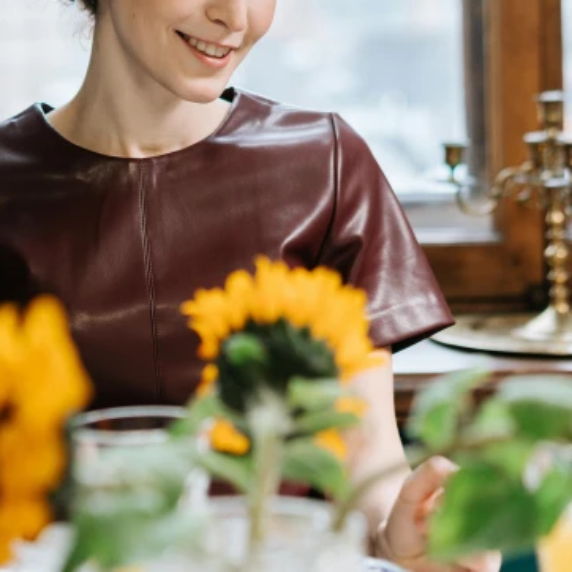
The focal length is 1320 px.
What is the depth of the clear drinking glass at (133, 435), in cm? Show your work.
Endpoints: (71, 474), (207, 474)
Real size ≈ 5.8 cm
Apparent size = 207 − 71 = 136 px
Distance from the camera = focal length × real size / apparent size = 1320 × 5.8 / 136 = 56.3 cm
